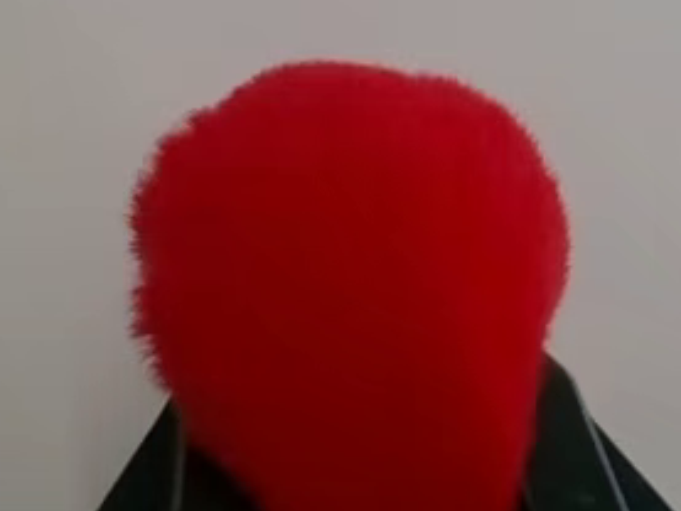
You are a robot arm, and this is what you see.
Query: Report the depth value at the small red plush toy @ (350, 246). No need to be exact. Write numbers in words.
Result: sixty-four millimetres
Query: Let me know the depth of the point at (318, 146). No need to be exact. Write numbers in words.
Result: sixty-five millimetres
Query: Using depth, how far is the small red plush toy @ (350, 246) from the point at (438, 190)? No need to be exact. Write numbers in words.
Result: seven millimetres
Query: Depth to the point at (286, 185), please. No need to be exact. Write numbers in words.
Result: sixty-five millimetres
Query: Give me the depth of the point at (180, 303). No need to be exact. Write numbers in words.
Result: sixty-four millimetres
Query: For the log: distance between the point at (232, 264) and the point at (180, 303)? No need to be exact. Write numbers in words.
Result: four millimetres
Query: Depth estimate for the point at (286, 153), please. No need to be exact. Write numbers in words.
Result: sixty-five millimetres
